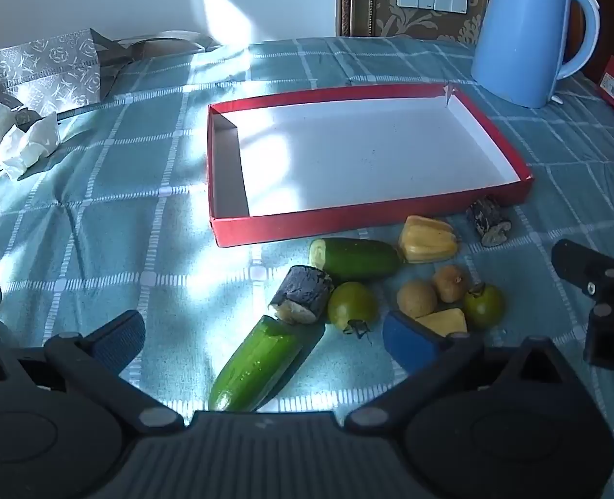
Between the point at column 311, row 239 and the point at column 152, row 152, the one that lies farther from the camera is the point at column 152, row 152.
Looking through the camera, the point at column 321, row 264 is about 0.257 m away.
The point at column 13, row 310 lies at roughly 0.241 m from the camera.
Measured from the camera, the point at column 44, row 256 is 0.278 m away.
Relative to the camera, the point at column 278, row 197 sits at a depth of 0.328 m.
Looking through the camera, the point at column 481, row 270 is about 0.286 m away.
